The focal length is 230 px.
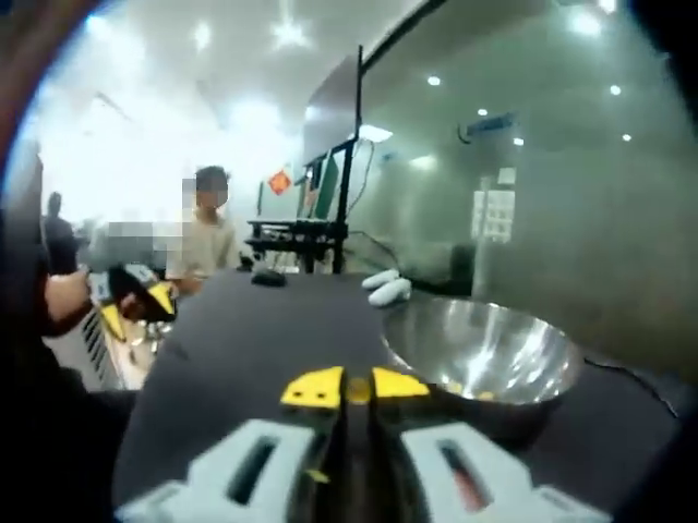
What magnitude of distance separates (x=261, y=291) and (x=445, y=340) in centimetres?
43.5

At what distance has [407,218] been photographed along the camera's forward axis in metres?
0.954

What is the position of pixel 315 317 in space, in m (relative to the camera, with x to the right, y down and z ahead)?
(-0.080, 0.098, 0.410)

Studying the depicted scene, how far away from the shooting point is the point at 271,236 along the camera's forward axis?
1749 mm

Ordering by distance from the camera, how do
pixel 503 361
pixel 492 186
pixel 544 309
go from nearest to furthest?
pixel 503 361
pixel 544 309
pixel 492 186

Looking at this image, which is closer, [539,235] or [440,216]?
[539,235]

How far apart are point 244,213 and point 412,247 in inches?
128.02

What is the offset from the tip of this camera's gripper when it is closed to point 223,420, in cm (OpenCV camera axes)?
(-13.5, 8.6, 1.7)

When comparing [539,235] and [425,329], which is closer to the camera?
[425,329]

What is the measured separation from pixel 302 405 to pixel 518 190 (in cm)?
63.1

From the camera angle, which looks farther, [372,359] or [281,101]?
[281,101]

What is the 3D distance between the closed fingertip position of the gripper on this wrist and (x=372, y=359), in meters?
0.180

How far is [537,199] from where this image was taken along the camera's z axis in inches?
16.34

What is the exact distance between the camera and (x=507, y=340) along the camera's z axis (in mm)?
220

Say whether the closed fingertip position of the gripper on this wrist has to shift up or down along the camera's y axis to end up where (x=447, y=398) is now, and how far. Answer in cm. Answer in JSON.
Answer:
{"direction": "down", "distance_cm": 2.4}

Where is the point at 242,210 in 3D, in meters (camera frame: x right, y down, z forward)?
(-1.881, -0.864, 3.289)

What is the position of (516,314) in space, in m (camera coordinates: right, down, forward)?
(0.194, 0.062, 0.230)

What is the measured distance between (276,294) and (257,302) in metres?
0.069

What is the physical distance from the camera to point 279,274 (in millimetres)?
607

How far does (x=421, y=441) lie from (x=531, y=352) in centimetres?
22.6

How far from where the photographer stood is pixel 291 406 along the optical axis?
69 mm

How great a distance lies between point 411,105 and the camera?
86.3cm

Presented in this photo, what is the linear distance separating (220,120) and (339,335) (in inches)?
148.89

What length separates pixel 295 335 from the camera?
0.334m

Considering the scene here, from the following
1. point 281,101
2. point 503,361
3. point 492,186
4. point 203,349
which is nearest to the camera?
point 503,361

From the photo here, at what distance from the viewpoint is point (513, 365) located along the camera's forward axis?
0.634 ft

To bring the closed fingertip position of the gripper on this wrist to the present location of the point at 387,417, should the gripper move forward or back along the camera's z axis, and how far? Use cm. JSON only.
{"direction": "back", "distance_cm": 6.3}
